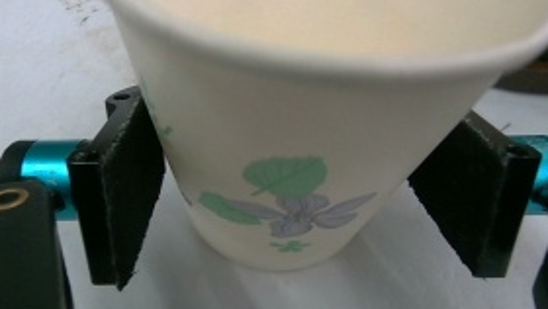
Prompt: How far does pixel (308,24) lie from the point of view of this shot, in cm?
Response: 6.9 cm

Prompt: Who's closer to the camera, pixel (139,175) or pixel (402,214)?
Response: pixel (139,175)

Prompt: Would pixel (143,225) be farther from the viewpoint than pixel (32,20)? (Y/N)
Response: N

